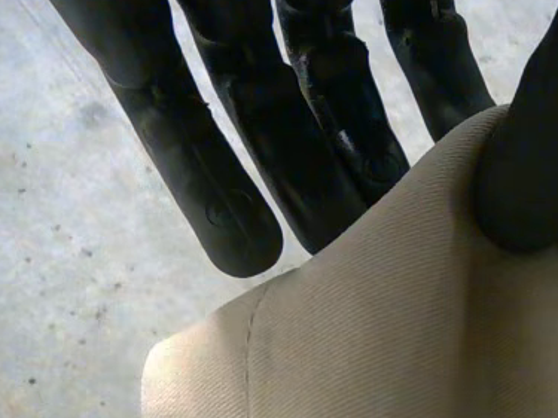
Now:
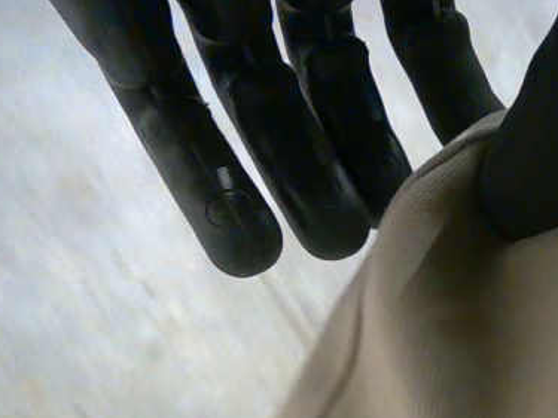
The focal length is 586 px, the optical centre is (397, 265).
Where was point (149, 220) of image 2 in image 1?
[86, 190]
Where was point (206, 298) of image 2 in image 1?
[149, 260]
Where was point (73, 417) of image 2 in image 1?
[25, 386]
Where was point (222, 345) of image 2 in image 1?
[169, 304]
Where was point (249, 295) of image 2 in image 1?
[192, 254]
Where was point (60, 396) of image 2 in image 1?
[10, 367]
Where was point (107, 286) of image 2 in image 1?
[49, 257]
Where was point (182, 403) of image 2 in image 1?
[133, 363]
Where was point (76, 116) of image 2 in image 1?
[3, 95]
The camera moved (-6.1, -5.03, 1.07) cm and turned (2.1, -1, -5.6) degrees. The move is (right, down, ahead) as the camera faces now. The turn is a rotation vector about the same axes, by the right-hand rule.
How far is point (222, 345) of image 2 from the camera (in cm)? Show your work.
In image 1: (169, 304)
Lens distortion: small
With the camera's turn undone = (169, 304) rotated by (-2.1, 1, 5.6) degrees = (176, 303)
Disparity in x = 176 - 222 = -46 px
Pixels from centre = 176 - 397 = -221 px
Depth = (focal length * move right - pixels from centre * move ahead) / disparity = (586 * (-6.1) - (-221) * 1.07) / (-46) = (-3574.6 - (-236.47)) / (-46) = -3338.13 / (-46) = 72.6 cm
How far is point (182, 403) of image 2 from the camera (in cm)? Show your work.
In image 1: (133, 363)
Lens distortion: small
With the camera's turn undone = (133, 363) rotated by (-2.1, 1, 5.6) degrees = (134, 359)
Disparity in x = 134 - 182 = -48 px
Pixels from centre = 134 - 397 = -263 px
Depth = (focal length * move right - pixels from centre * move ahead) / disparity = (586 * (-6.1) - (-263) * 1.07) / (-48) = (-3574.6 - (-281.41)) / (-48) = -3293.19 / (-48) = 68.6 cm
